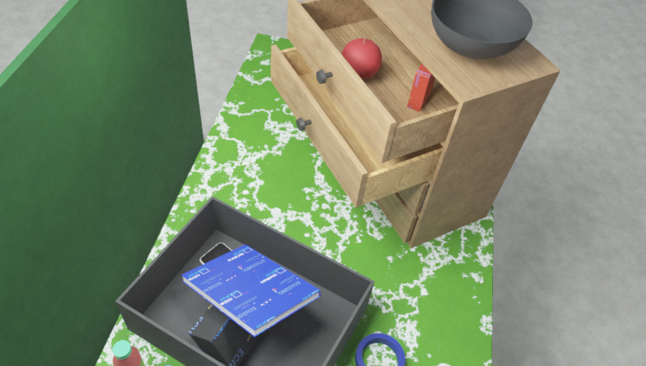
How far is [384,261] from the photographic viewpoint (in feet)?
4.23

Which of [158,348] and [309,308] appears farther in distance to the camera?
[309,308]

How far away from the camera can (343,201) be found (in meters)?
1.39

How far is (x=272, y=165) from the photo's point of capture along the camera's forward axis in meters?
1.45

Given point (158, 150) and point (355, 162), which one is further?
point (158, 150)

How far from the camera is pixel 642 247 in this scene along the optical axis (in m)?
2.13

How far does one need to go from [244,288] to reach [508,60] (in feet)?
2.15

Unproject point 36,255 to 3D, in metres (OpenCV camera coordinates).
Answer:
(-0.636, 0.161, 1.235)

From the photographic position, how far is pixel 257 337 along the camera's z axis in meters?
1.11

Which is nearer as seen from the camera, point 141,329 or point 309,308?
point 141,329

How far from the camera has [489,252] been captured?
132.6 cm

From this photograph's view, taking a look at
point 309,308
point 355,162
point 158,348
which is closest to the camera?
point 355,162

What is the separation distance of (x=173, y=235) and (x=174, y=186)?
31.00 inches

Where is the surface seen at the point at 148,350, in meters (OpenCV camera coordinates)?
(-0.348, 0.334, 1.113)

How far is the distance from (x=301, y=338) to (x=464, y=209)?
478 mm

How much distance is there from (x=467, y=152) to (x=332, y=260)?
13.63 inches

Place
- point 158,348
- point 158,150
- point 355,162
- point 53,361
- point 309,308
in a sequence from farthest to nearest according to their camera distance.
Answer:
point 158,150 > point 53,361 > point 309,308 > point 158,348 > point 355,162

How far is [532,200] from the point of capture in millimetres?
2236

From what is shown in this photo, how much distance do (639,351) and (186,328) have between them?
1.53 meters

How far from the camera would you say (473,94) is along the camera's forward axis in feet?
3.21

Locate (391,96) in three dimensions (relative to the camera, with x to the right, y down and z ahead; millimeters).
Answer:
(138, -175, 1126)

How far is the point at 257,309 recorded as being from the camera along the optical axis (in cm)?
98.5

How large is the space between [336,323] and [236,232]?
0.30 m
